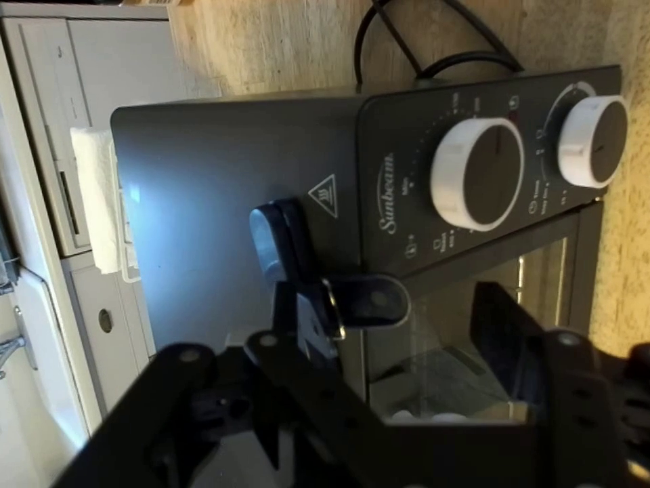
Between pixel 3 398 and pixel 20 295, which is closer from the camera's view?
pixel 20 295

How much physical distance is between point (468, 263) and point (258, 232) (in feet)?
0.30

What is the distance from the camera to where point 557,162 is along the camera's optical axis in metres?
0.24

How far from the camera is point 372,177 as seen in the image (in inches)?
6.67

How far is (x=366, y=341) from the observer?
188 millimetres

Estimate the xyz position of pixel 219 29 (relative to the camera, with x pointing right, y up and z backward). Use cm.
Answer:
(-10.7, 21.7, -49.9)

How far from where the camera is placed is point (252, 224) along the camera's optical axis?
19.3 centimetres

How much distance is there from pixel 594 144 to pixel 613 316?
0.14 m

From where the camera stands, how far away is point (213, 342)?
0.903 feet

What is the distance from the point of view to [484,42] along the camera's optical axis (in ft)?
1.06

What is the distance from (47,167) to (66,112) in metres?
0.15

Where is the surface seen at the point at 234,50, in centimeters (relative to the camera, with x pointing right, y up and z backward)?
(-9.1, 19.3, -49.2)

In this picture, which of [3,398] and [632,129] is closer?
[632,129]

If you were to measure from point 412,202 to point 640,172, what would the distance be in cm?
17.6

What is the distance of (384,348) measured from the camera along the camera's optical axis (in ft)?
0.64

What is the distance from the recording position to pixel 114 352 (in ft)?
4.54

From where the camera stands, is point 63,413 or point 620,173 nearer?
point 620,173
